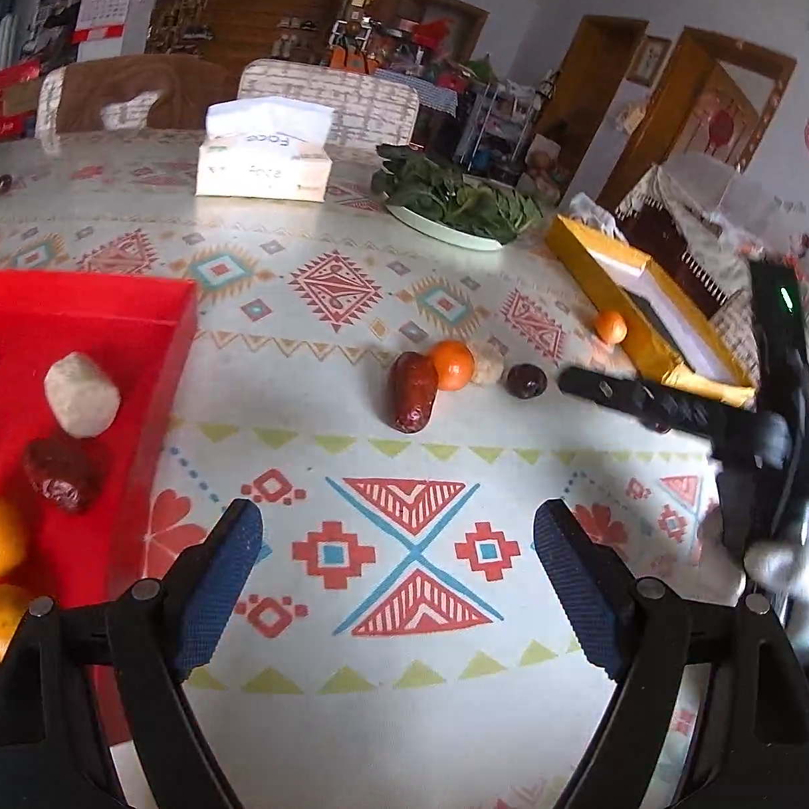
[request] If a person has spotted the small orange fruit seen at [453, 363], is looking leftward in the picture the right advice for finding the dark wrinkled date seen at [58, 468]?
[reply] Yes.
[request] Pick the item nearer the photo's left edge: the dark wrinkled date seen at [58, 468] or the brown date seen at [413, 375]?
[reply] The dark wrinkled date.
